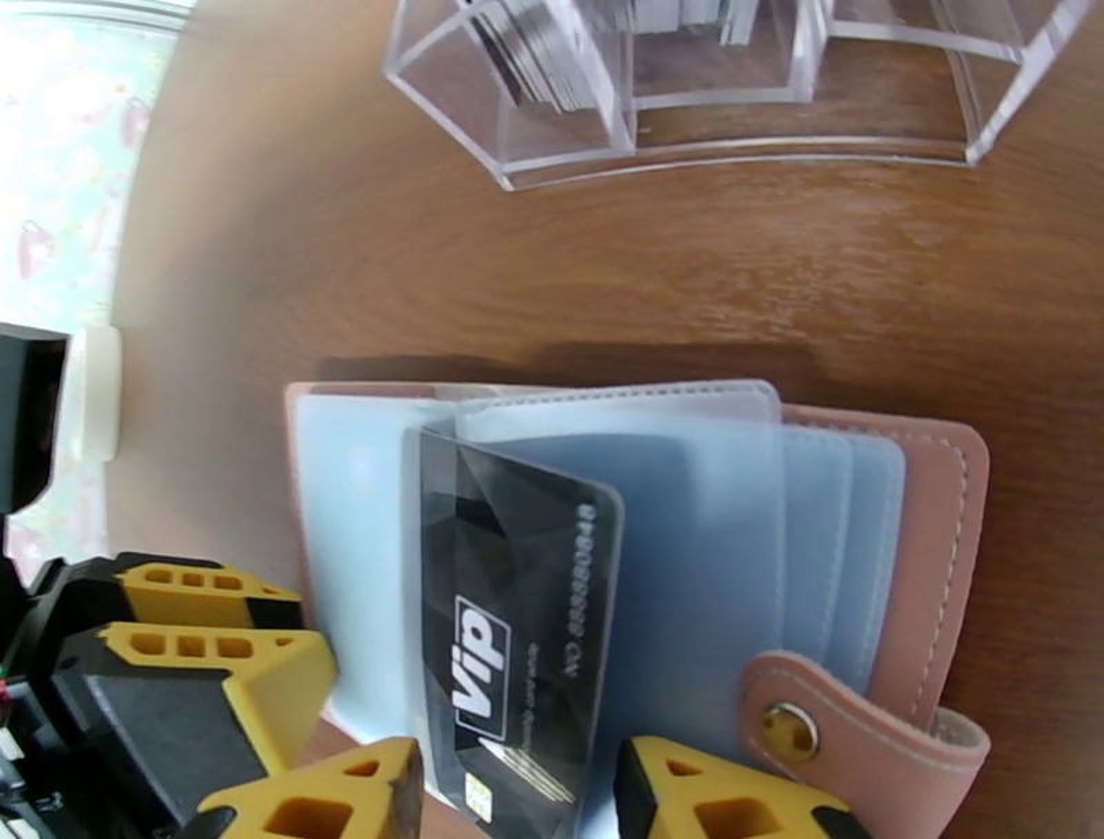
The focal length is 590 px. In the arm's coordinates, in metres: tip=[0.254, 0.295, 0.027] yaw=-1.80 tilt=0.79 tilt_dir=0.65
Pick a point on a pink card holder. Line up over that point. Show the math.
Pink card holder: at (937, 554)
Spot straight below the gripper: (556, 746)
Error right in the image ≈ 0.057 m
Error up in the image ≈ 0.035 m
Image right, in the arm's axes = (cos(yaw), sin(yaw)) = (cos(-1.80), sin(-1.80)) = (-0.227, -0.974)
Image up, in the arm's axes = (-sin(yaw), cos(yaw)) = (0.974, -0.227)
Move = error right * image right + error up * image up = 0.057 * (-0.227, -0.974) + 0.035 * (0.974, -0.227) = (0.021, -0.063) m
New position = tip + move = (0.254, 0.295) + (0.021, -0.063) = (0.275, 0.232) m
Distance to move = sqrt(0.021^2 + (-0.063)^2) = 0.066 m
Lined up before the move (within 0.02 m)? 0.066 >= 0.02, so no
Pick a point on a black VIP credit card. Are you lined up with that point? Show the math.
Black VIP credit card: at (518, 606)
Spot straight below the gripper: (556, 746)
Error right in the image ≈ -0.004 m
Error up in the image ≈ 0.026 m
Image right, in the arm's axes = (cos(yaw), sin(yaw)) = (cos(-1.80), sin(-1.80)) = (-0.227, -0.974)
Image up, in the arm's axes = (-sin(yaw), cos(yaw)) = (0.974, -0.227)
Move = error right * image right + error up * image up = -0.004 * (-0.227, -0.974) + 0.026 * (0.974, -0.227) = (0.026, -0.002) m
New position = tip + move = (0.254, 0.295) + (0.026, -0.002) = (0.280, 0.293) m
Distance to move = sqrt(0.026^2 + (-0.002)^2) = 0.026 m
Lined up (within 0.02 m)? 0.026 >= 0.02, so no
